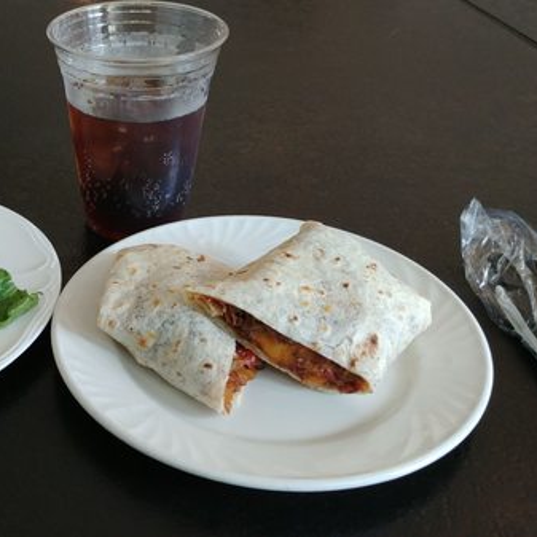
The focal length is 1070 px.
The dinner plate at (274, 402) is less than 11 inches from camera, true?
no
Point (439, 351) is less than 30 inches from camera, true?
yes
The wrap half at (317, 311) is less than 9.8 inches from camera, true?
no
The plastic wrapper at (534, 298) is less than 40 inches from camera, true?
yes
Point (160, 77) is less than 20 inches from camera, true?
no
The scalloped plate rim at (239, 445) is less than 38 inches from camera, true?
yes
